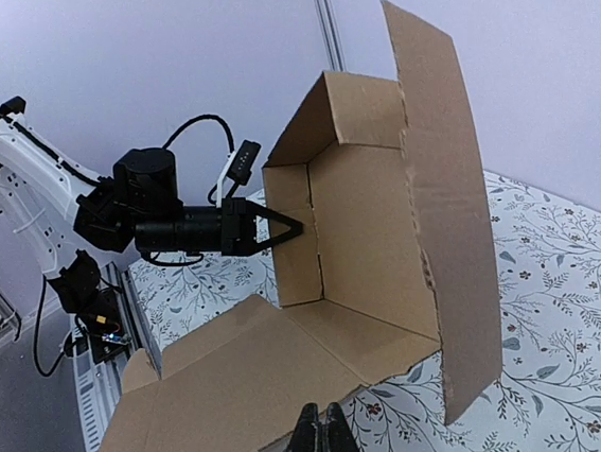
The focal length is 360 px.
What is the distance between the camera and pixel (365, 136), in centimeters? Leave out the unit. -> 20.1
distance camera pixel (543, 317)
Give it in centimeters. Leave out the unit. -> 38.0
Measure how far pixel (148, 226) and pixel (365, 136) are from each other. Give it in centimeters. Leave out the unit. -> 29.5
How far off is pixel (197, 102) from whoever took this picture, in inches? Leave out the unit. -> 30.2
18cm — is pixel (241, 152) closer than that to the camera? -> no
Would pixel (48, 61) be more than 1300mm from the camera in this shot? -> no
